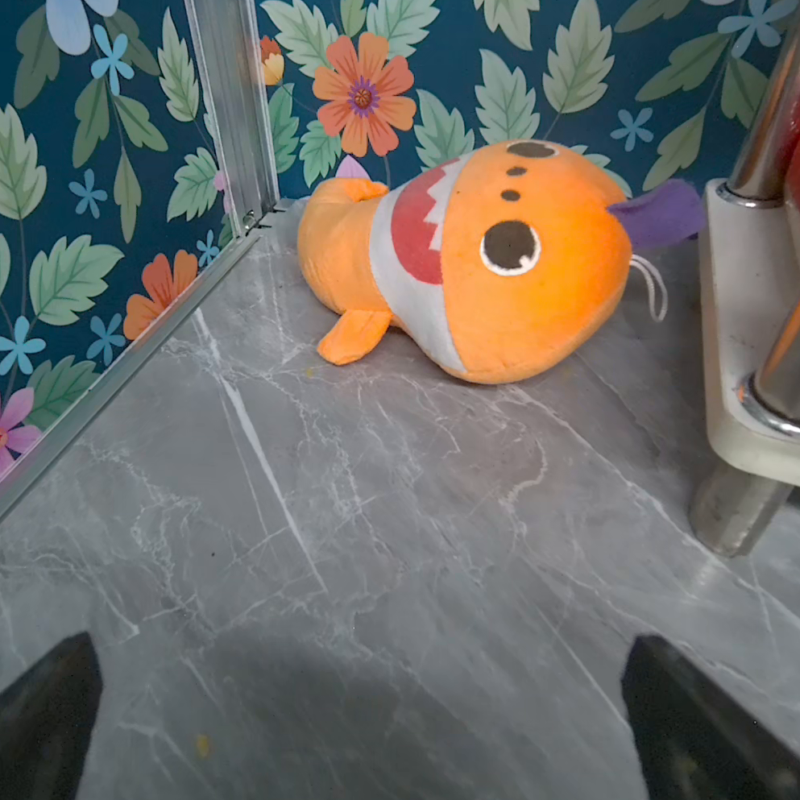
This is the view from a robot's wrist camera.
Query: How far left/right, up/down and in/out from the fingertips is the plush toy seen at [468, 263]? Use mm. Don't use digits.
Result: forty-seven millimetres to the right, then eighteen millimetres up, then one hundred sixty-three millimetres forward
